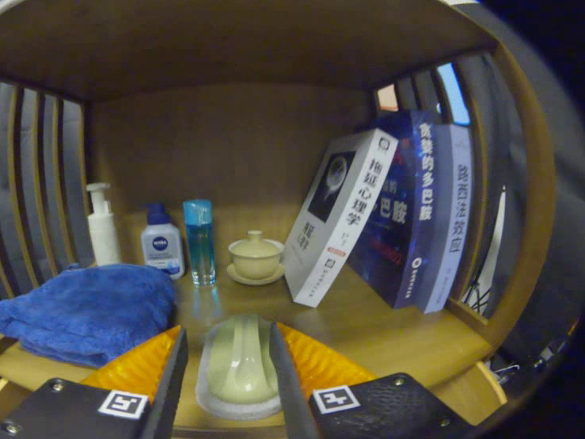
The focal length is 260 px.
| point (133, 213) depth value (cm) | 38.8 |
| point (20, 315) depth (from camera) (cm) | 11.7 |
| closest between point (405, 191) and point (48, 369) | point (48, 369) |
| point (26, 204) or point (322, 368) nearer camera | point (322, 368) |
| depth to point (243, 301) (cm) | 31.2 |
